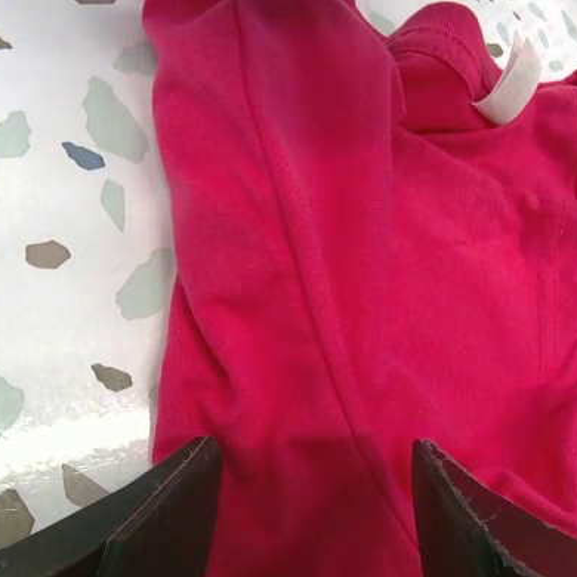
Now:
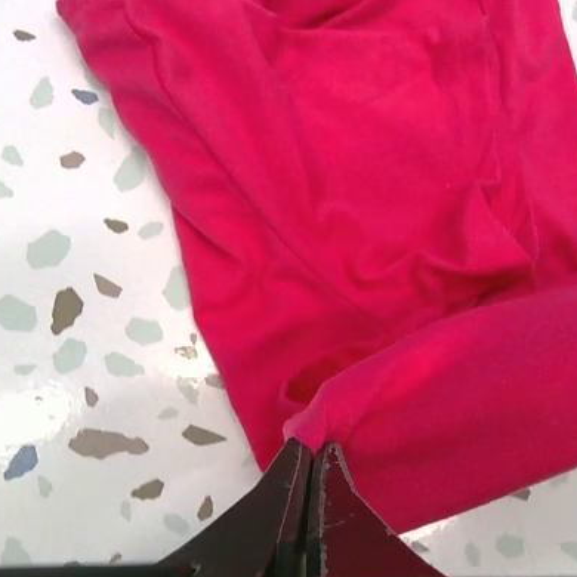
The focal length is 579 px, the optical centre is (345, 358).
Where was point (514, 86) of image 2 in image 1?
out of view
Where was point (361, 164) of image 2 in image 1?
[459, 330]
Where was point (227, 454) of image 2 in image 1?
out of view
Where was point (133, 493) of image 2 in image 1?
out of view
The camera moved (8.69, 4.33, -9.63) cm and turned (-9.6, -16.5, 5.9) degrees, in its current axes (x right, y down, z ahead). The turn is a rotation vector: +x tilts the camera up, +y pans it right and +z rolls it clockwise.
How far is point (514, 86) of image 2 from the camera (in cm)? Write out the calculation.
Match in image 1: out of view, so can't triangulate
Depth ≈ 30.0 cm
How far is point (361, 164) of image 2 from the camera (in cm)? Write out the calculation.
Match in image 1: (459, 330)
Lens distortion: small
With the camera's turn undone = (459, 330) rotated by (9.6, 16.5, -5.9) degrees = (644, 199)
Disparity in x = 644 - 361 = 283 px
Pixels from centre = 644 - 345 = 299 px
Depth = (focal length * move right - pixels from centre * move ahead) / disparity = (579 * 8.69 - 299 * (-9.63)) / 283 = (5031.51 - (-2879.37)) / 283 = 7910.88 / 283 = 28.0 cm
